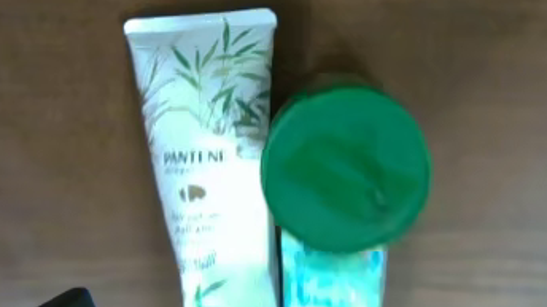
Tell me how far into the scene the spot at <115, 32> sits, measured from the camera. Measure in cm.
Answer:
27.5 cm from the camera.
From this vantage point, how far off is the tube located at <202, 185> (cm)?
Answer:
It's roughly 24.7 cm from the lens.
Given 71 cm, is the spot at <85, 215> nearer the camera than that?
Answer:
yes
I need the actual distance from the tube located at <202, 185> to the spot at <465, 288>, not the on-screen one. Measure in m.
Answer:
Roughly 0.163 m in a straight line.
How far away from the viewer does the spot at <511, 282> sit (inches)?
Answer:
Somewhere near 11.3 in.
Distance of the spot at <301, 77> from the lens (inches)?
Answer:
Close to 10.7 in.
